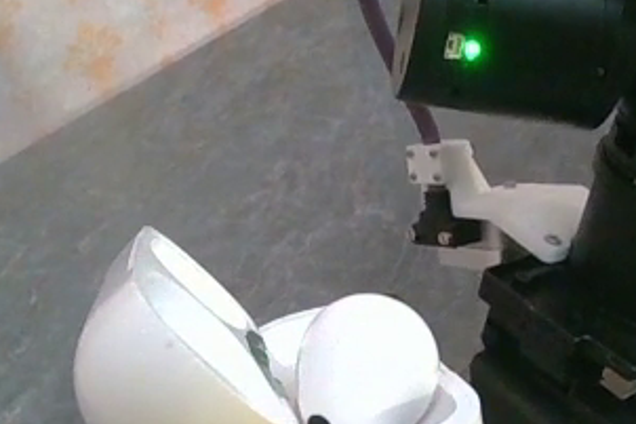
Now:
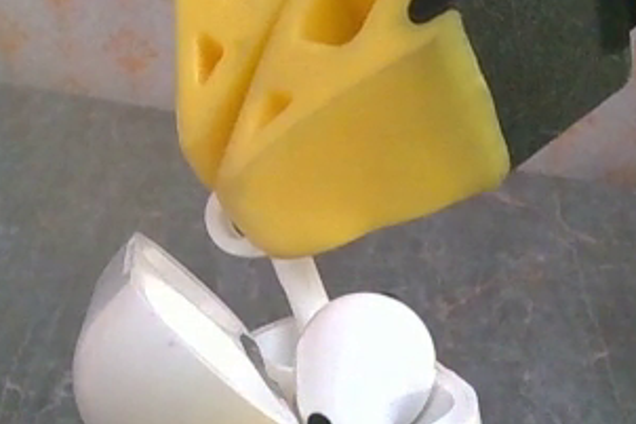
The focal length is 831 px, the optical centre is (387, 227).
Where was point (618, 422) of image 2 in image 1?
out of view
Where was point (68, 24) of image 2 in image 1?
out of view
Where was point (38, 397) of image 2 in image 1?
[435, 247]
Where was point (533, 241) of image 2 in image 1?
out of view
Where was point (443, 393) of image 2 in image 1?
on the gripper
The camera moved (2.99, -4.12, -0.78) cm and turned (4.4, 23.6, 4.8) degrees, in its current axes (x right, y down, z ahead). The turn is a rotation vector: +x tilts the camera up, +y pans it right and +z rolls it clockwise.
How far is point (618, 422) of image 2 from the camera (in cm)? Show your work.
In image 1: out of view, so can't triangulate
Depth by eye ≈ 48.0 cm
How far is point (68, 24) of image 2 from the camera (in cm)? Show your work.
In image 1: out of view, so can't triangulate
Depth by eye ≈ 82.2 cm
